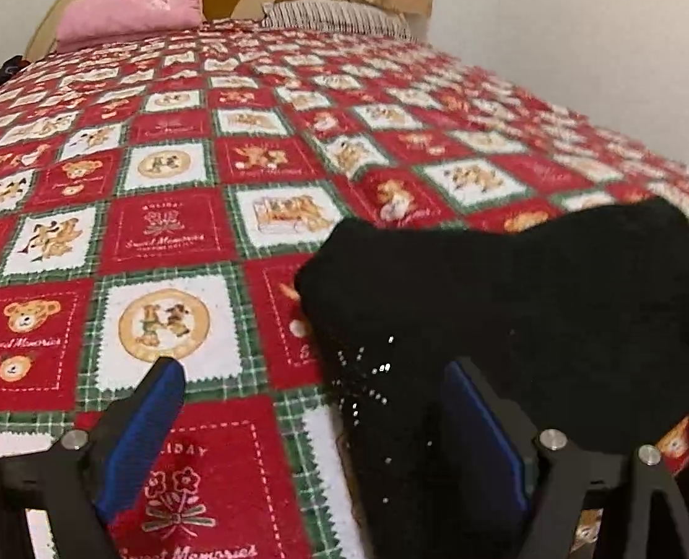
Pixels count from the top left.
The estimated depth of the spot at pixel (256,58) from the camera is 70.0 cm.
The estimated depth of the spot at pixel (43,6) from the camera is 94.7 cm.
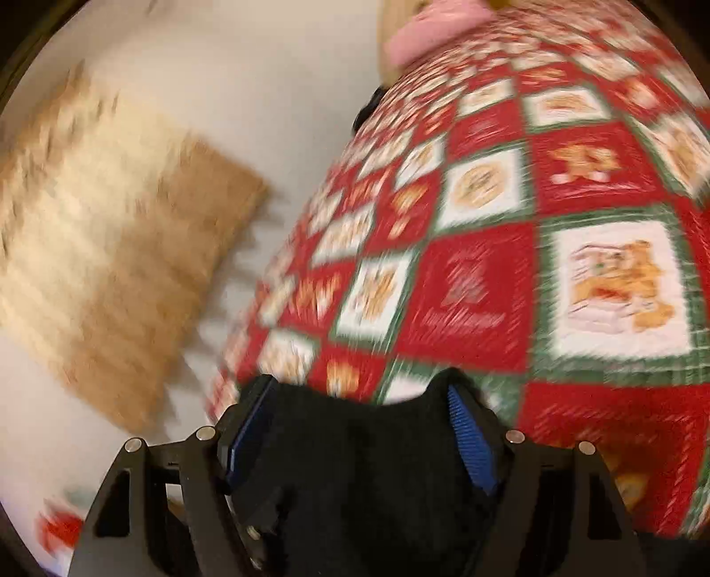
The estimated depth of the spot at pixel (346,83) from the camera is 138.7 cm.
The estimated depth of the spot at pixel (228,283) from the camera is 129.0 cm.
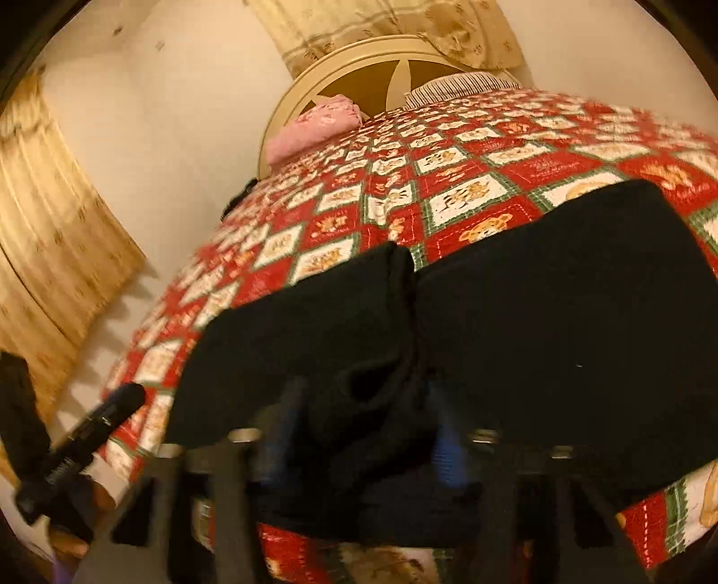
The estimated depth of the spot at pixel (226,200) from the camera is 191.9 cm.
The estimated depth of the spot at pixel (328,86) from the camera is 129.5 cm.
